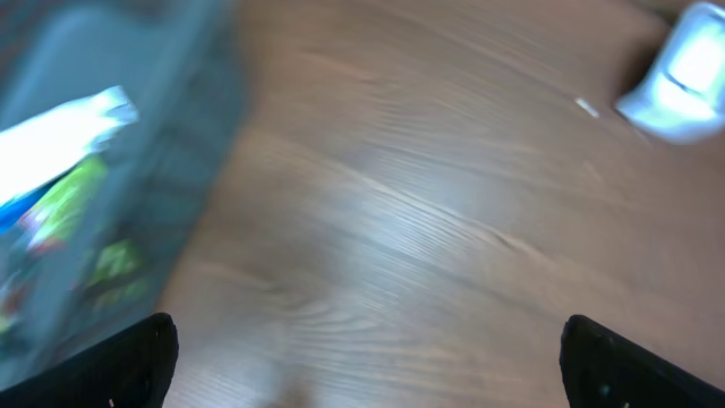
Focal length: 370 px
Q: Which has the lower depth value, the spot at pixel [37, 269] or the spot at pixel [610, 181]?
A. the spot at pixel [37, 269] B. the spot at pixel [610, 181]
A: A
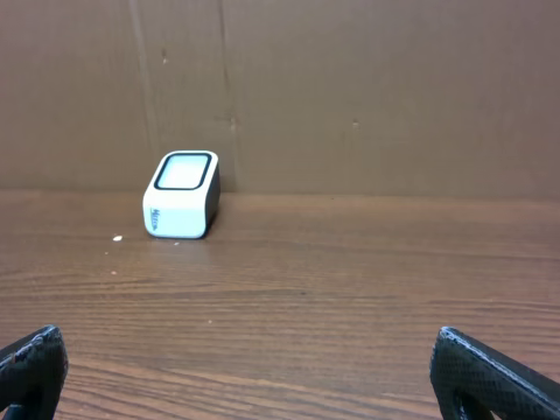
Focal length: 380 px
Q: Which has the lower depth value, the spot at pixel [447, 165] or the spot at pixel [93, 305]?
A. the spot at pixel [447, 165] B. the spot at pixel [93, 305]
A: B
